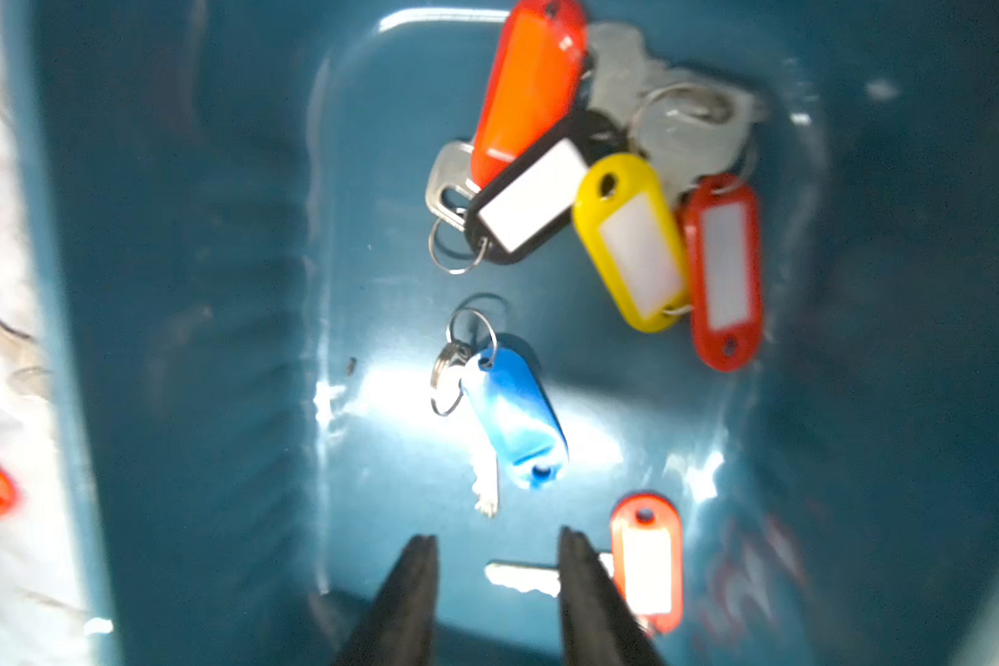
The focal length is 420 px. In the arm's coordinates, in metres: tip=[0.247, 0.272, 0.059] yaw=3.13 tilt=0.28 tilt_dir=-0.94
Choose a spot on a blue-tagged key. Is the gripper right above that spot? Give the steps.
Blue-tagged key: pixel (512, 418)
Going straight down, the gripper lands at: (524, 456)
Offset right in the image ≈ -0.004 m
Offset up in the image ≈ 0.013 m
Image right, in the arm's axes = (cos(yaw), sin(yaw)) = (cos(3.13), sin(3.13)) = (-1.000, 0.012)
Image up, in the arm's axes = (-sin(yaw), cos(yaw)) = (-0.012, -1.000)
Move = offset right × image right + offset up × image up = -0.004 × (-1.000, 0.012) + 0.013 × (-0.012, -1.000) = (0.004, -0.013) m
New position = tip + move = (0.247, 0.272) + (0.004, -0.013) = (0.251, 0.259) m
Length of the move = √(0.004² + (-0.013)²) = 0.014 m
Lined up (within 0.02 m)? 0.014 < 0.02, so yes
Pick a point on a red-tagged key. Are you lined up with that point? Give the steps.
Red-tagged key: pixel (647, 562)
Going straight down, the gripper lands at: (524, 456)
Offset right in the image ≈ 0.040 m
Offset up in the image ≈ -0.032 m
Image right, in the arm's axes = (cos(yaw), sin(yaw)) = (cos(3.13), sin(3.13)) = (-1.000, 0.012)
Image up, in the arm's axes = (-sin(yaw), cos(yaw)) = (-0.012, -1.000)
Move = offset right × image right + offset up × image up = 0.040 × (-1.000, 0.012) + (-0.032) × (-0.012, -1.000) = (-0.040, 0.032) m
New position = tip + move = (0.247, 0.272) + (-0.040, 0.032) = (0.207, 0.304) m
Length of the move = √((-0.040)² + 0.032²) = 0.051 m
Lined up (within 0.02 m)? 0.051 ≥ 0.02, so no
